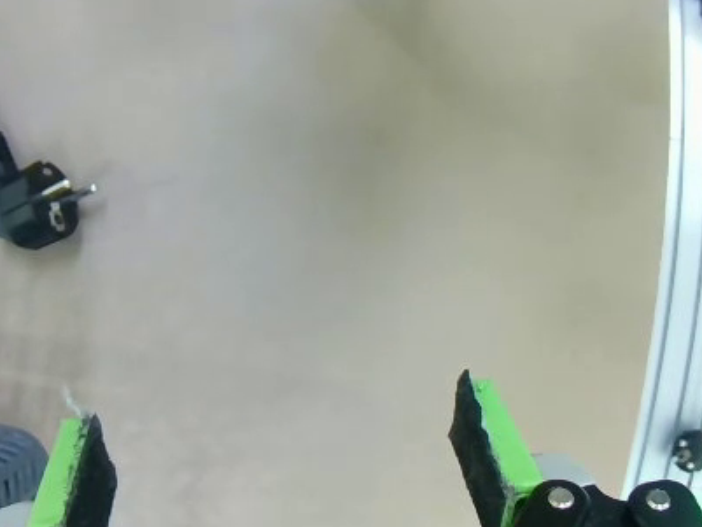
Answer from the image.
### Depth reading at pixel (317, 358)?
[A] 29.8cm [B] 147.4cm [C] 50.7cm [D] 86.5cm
A

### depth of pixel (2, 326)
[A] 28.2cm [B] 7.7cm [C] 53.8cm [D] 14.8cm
A

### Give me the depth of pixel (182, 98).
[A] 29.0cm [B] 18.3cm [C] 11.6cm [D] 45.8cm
A

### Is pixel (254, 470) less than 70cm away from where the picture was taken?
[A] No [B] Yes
B

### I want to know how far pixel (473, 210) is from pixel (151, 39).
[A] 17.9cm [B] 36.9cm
A

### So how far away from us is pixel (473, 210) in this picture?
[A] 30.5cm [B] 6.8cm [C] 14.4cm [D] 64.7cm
A

